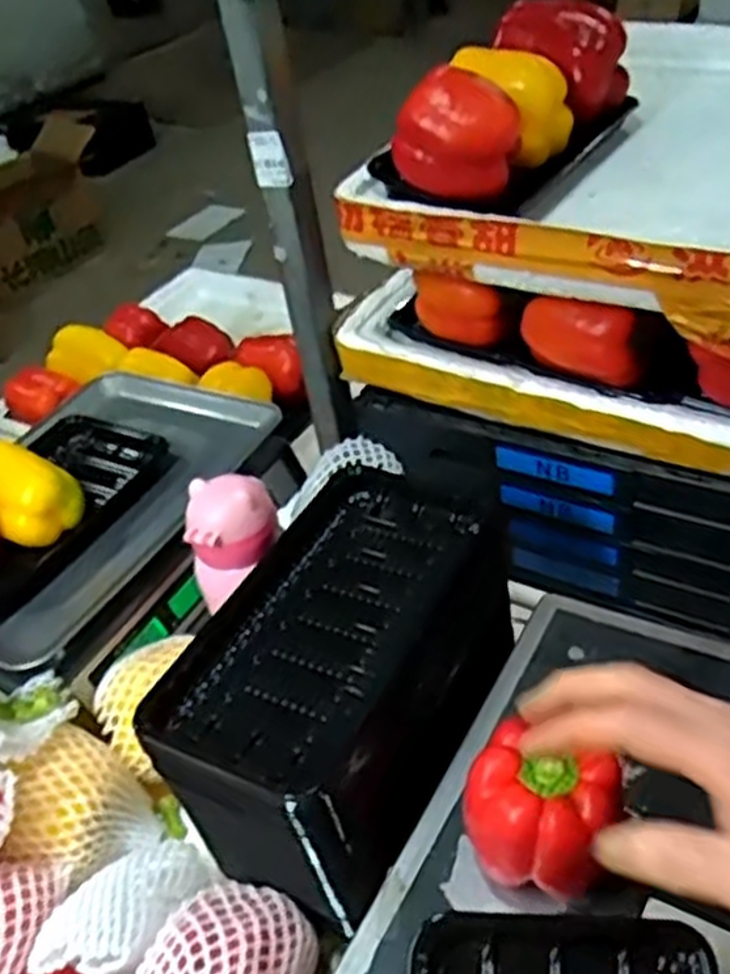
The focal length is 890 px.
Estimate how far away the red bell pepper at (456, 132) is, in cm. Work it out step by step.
Endpoints: (448, 64), (449, 200)
Actual span ~ 9.7 cm
Apparent span = sqrt((449 - 448)**2 + (200 - 64)**2) = 136 px
Distance = focal length * actual span / apparent span = 890 * 9.7 / 136 = 63.5 cm
